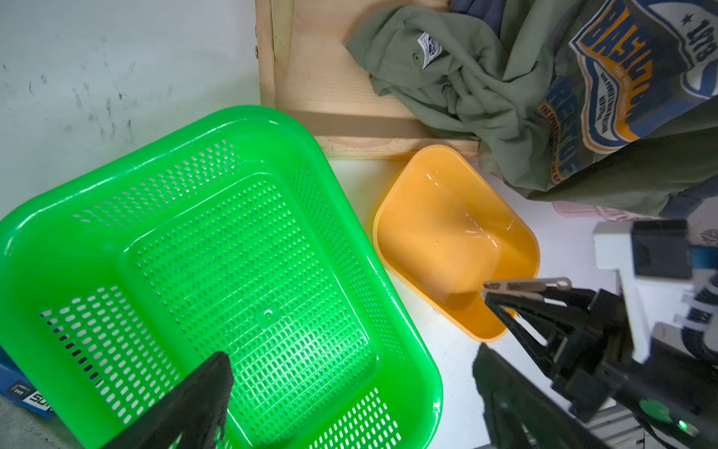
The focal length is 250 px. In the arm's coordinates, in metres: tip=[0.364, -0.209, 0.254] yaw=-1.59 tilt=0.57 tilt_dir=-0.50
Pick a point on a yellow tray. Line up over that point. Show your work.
Yellow tray: at (452, 239)
Going straight down, the gripper lands at: (302, 269)
Error right in the picture ≈ 0.226 m
Error up in the picture ≈ 0.034 m
Picture right, in the arm's axes = (cos(yaw), sin(yaw)) = (cos(-1.59), sin(-1.59)) = (-0.019, -1.000)
Picture up, in the arm's axes = (-sin(yaw), cos(yaw)) = (1.000, -0.019)
Move = error right × picture right + error up × picture up = 0.226 × (-0.019, -1.000) + 0.034 × (1.000, -0.019) = (0.030, -0.227) m
Target = tip + move = (0.364, -0.209) + (0.030, -0.227) = (0.394, -0.436) m
Distance to move = √(0.030² + (-0.227)²) = 0.229 m
Lined up to begin with (within 0.02 m)? 0.229 ≥ 0.02, so no
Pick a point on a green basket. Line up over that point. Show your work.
Green basket: at (203, 248)
Going straight down, the gripper lands at: (302, 269)
Error right in the picture ≈ -0.113 m
Error up in the picture ≈ 0.029 m
Picture right, in the arm's axes = (cos(yaw), sin(yaw)) = (cos(-1.59), sin(-1.59)) = (-0.019, -1.000)
Picture up, in the arm's axes = (-sin(yaw), cos(yaw)) = (1.000, -0.019)
Move = error right × picture right + error up × picture up = -0.113 × (-0.019, -1.000) + 0.029 × (1.000, -0.019) = (0.031, 0.112) m
Target = tip + move = (0.364, -0.209) + (0.031, 0.112) = (0.395, -0.097) m
Distance to move = √(0.031² + 0.112²) = 0.116 m
Lined up to begin with (within 0.02 m)? 0.116 ≥ 0.02, so no
